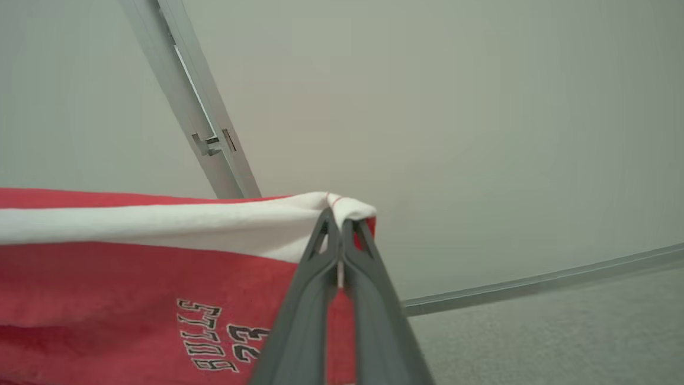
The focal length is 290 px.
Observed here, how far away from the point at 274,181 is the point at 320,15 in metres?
0.248

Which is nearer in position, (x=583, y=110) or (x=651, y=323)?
(x=651, y=323)

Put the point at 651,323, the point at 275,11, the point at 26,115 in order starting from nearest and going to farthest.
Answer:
the point at 651,323 < the point at 275,11 < the point at 26,115

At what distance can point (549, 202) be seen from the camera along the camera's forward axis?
508mm

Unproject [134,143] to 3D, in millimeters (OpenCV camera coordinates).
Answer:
(-332, -79, 448)

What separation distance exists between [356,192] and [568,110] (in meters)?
0.338

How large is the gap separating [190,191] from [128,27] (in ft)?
0.828

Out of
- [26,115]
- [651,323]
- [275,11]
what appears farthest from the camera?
[26,115]

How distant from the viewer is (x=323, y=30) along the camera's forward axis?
377 millimetres

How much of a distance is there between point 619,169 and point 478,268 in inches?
11.11

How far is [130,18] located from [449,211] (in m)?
0.556

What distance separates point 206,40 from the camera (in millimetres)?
377

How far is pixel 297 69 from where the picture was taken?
1.304 feet

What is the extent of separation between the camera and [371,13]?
370 millimetres

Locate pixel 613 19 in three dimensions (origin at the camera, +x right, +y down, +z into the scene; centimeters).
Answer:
(36.0, -22.9, 38.0)

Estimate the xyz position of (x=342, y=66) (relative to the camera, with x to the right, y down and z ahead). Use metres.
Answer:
(0.000, -0.172, 0.398)

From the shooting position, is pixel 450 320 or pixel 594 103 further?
pixel 594 103

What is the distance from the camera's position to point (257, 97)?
413mm

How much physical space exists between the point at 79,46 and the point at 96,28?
40 mm

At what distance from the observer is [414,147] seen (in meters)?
0.455

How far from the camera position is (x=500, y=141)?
45.5 cm

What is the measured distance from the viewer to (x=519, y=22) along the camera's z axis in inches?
14.98
